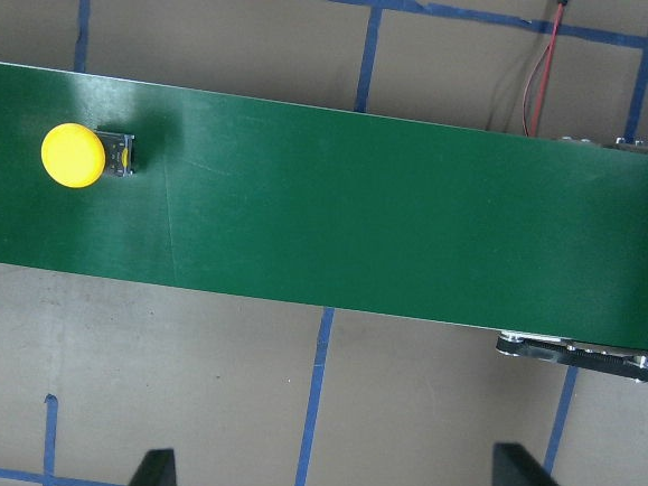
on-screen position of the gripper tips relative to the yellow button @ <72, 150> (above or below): below
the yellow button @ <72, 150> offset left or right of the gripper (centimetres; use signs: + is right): -15.8
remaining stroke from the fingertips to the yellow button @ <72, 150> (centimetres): 19.6
